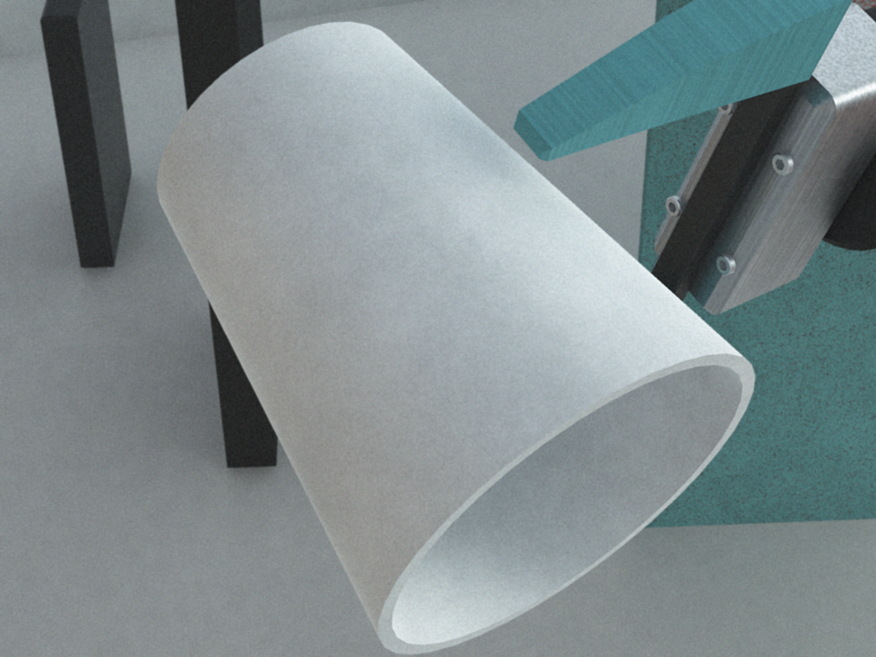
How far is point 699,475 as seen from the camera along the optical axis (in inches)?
72.38

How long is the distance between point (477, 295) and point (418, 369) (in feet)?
0.055

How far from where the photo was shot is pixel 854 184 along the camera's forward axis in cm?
39.2

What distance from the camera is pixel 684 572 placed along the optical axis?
1826 millimetres

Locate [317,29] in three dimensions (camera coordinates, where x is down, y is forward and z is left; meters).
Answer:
(-0.059, 0.339, 0.024)

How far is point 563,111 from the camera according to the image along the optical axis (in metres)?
0.314

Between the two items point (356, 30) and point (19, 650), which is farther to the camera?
point (19, 650)

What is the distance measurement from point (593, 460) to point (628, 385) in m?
0.076

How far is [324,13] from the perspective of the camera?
113.48 inches

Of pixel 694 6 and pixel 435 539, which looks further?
pixel 694 6

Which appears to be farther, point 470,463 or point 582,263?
point 582,263

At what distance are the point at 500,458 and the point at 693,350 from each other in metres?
0.041

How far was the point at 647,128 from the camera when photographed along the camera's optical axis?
1.063ft

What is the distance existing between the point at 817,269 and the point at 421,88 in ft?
4.590

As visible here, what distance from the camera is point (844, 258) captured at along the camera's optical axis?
5.497 feet

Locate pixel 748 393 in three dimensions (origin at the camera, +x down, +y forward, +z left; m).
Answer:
(0.013, 0.328, -0.059)

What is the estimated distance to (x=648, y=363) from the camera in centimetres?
28.9
